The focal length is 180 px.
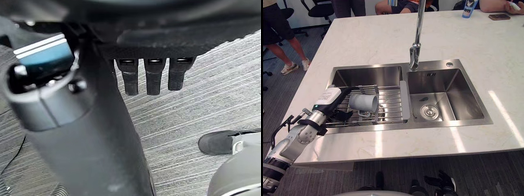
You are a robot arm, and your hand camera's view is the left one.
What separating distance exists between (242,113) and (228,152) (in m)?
0.129

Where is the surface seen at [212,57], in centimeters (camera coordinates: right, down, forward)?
(27.7, -13.8, 61.4)

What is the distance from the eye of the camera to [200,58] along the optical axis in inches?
24.71

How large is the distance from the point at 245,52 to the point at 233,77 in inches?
3.50

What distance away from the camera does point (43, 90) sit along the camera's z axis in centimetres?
5.0

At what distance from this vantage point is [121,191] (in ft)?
0.248

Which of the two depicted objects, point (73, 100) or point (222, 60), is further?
point (222, 60)

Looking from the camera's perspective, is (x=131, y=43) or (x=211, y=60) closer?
(x=131, y=43)

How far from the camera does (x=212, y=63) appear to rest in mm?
609

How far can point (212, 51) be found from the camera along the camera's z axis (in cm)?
61.8

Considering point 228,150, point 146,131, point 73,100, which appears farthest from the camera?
point 146,131

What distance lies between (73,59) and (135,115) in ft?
2.074

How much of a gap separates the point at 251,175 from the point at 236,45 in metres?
0.556

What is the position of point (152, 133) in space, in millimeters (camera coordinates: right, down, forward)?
(78, 129, 646)

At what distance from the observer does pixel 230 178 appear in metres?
0.161

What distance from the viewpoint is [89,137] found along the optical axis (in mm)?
59

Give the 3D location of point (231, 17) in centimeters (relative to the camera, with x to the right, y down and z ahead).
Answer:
(2.6, -2.1, 4.7)

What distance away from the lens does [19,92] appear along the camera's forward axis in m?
0.054

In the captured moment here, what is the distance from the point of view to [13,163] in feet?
2.826

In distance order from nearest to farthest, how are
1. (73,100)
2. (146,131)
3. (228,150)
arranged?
(73,100)
(228,150)
(146,131)

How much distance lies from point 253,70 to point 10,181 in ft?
3.586

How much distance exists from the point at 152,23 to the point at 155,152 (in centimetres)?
62.4

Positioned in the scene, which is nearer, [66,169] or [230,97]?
[66,169]
